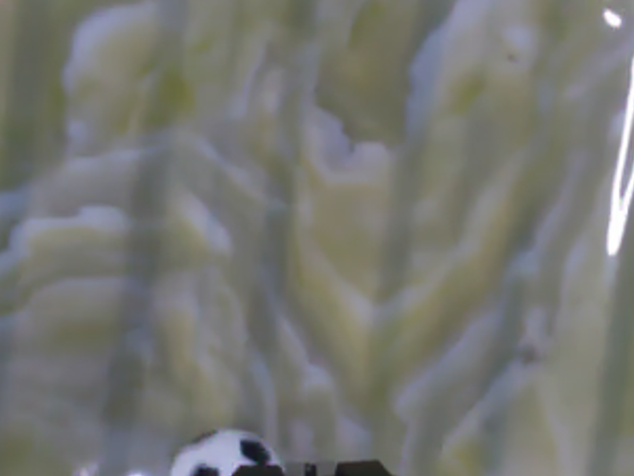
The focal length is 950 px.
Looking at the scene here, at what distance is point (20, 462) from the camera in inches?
11.49

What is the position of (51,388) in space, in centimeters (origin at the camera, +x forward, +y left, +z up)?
(29.2, 8.1, -4.6)

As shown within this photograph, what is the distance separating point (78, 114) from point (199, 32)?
0.144 ft

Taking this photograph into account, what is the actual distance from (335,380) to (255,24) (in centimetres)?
11.5

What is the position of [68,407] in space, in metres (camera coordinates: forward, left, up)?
(0.293, 0.076, -0.052)

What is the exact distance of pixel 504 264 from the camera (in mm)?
309

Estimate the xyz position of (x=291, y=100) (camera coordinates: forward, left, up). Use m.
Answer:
(0.295, 0.008, 0.043)

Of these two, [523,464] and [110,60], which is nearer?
[110,60]

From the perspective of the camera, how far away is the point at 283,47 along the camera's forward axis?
0.962 ft

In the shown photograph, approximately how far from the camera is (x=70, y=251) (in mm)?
289

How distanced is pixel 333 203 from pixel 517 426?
0.316ft

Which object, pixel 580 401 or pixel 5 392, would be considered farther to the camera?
pixel 580 401

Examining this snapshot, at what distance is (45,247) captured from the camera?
0.29 m

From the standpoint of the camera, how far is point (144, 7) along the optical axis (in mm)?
286

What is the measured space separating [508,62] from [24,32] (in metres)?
0.15

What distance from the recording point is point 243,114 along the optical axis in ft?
0.96

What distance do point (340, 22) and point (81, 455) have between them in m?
0.16

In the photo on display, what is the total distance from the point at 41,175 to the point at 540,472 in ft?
0.61

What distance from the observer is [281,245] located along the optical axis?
299 mm

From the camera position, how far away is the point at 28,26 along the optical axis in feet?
0.93
